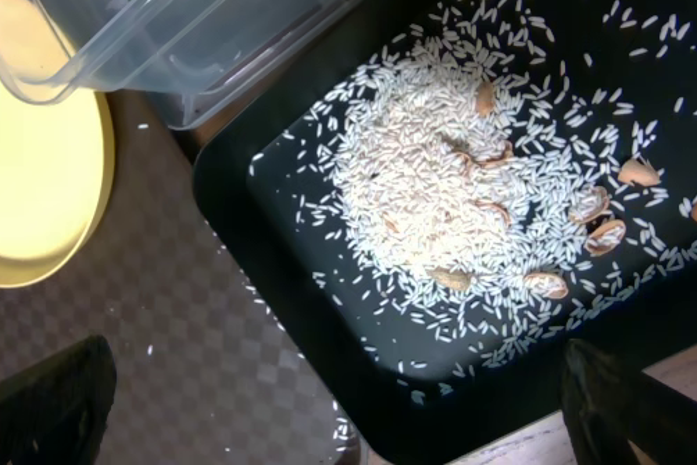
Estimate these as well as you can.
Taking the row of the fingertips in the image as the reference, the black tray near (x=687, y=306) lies above it.
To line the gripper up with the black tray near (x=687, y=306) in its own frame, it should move 149 millimeters right and 42 millimeters down.
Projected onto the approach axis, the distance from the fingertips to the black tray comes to 83 millimeters.
